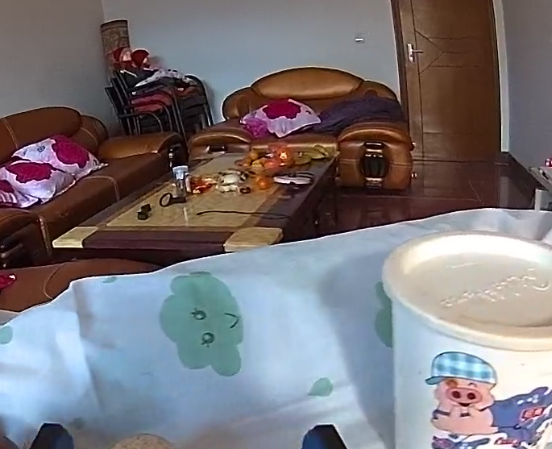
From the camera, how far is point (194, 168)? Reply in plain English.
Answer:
The distance from the camera to point (194, 168) comes out to 2.3 meters.
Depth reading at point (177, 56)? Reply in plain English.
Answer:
The camera depth at point (177, 56) is 4.3 meters.
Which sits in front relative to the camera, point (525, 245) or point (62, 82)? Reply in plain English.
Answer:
Of point (62, 82) and point (525, 245), the one nearer the lens is point (525, 245).
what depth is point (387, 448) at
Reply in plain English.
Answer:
From where the picture was taken, point (387, 448) is about 0.2 meters away.
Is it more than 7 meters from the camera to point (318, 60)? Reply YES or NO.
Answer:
NO
